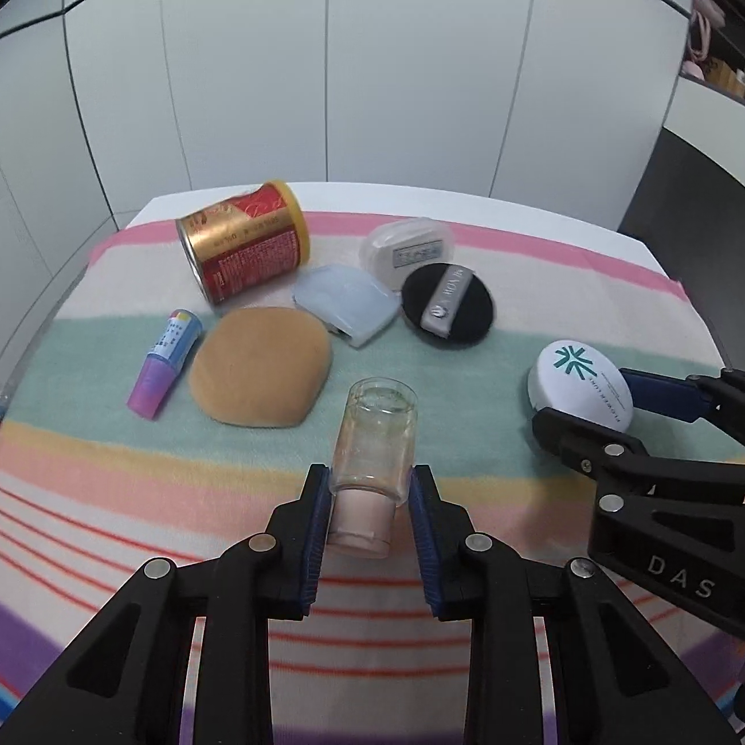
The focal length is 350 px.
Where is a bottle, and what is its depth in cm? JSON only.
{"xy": [375, 438], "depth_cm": 11.4}
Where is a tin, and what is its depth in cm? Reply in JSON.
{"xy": [245, 238], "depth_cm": 15.1}
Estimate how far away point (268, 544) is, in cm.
7.3
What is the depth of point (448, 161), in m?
0.782
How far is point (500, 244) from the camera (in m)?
0.232
